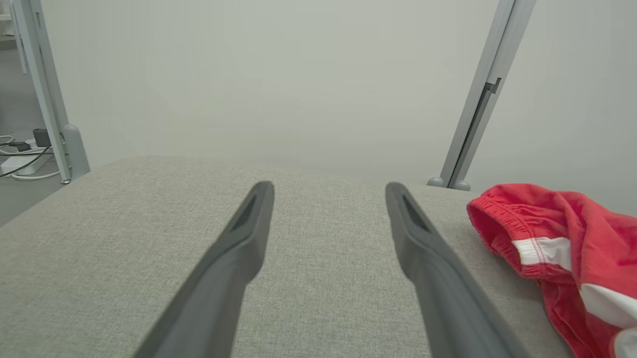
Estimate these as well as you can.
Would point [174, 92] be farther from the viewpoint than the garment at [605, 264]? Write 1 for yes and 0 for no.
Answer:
1
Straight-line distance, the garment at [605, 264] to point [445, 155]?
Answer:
About 552 mm
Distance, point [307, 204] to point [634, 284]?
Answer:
About 294 mm
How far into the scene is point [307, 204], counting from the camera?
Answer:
About 366 mm
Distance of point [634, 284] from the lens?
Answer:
About 164 mm
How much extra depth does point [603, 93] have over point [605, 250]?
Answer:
About 396 mm
